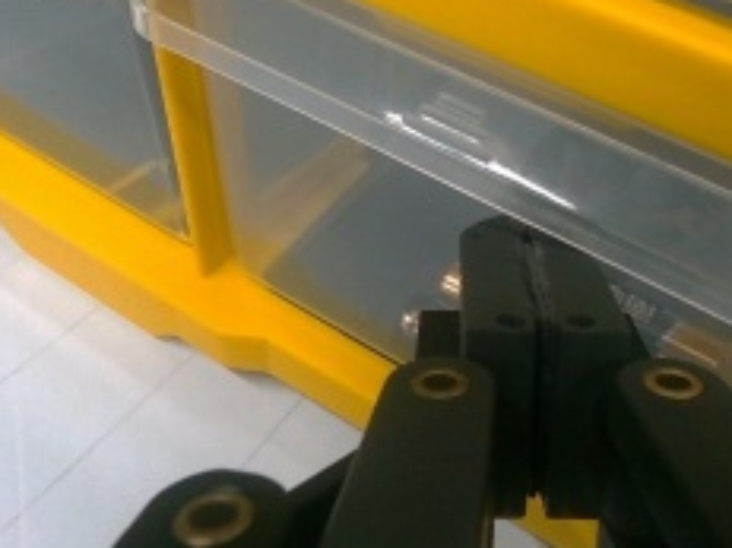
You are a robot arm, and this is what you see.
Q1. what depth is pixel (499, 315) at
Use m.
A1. 0.080 m

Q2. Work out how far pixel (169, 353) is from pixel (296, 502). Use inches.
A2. 4.9 in

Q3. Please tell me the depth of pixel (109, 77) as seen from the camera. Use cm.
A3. 14.1 cm

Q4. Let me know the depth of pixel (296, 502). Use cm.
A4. 6.3 cm

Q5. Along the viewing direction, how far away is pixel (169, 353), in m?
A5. 0.181 m

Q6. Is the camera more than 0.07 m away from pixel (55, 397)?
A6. yes

